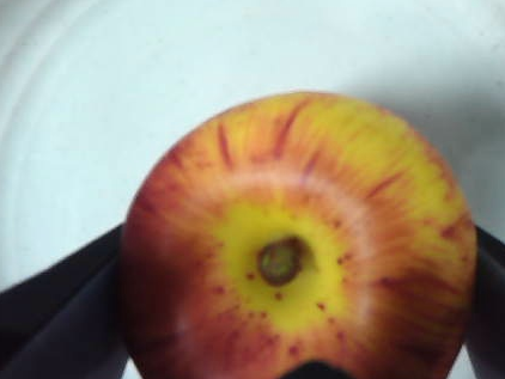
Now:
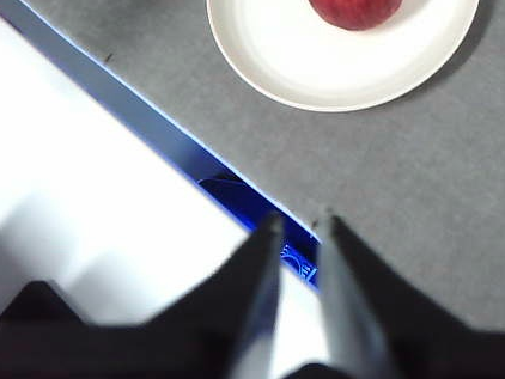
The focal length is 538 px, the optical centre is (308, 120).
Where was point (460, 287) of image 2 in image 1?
out of view
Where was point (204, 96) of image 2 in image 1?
out of view
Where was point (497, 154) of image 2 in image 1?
out of view
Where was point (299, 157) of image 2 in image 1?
out of view
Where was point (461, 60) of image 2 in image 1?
out of view
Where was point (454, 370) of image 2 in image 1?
on the gripper
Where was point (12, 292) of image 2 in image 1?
out of view
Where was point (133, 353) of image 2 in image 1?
on the gripper
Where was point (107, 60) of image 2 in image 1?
out of view
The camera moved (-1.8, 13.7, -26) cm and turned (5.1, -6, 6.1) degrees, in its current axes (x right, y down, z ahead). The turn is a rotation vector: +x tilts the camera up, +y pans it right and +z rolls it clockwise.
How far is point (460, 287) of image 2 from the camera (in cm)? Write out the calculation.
In image 1: out of view, so can't triangulate
Depth ≈ 35.2 cm
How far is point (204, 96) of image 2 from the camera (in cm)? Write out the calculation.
In image 1: out of view, so can't triangulate
Depth ≈ 41.8 cm
